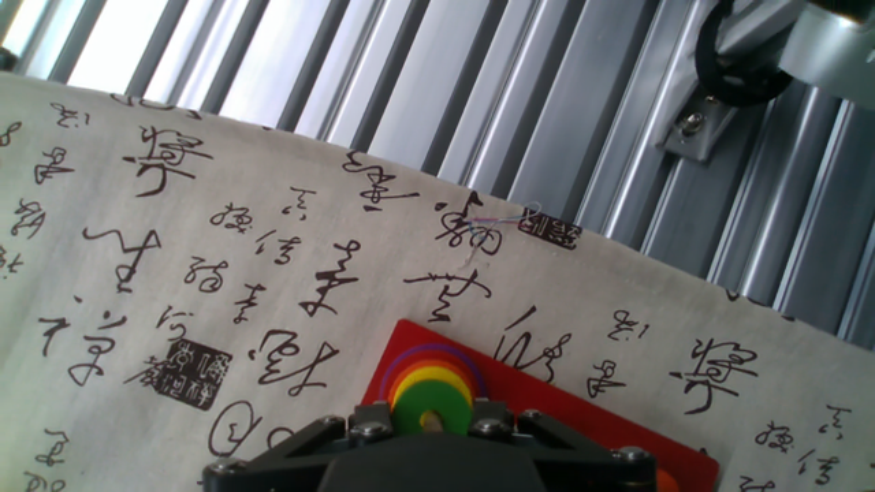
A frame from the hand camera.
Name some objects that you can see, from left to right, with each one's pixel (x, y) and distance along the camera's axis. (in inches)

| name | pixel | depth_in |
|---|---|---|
| calligraphy print cloth | [181, 290] | 12.4 |
| colorful stacking ring toy | [424, 379] | 10.8 |
| red board | [692, 470] | 12.3 |

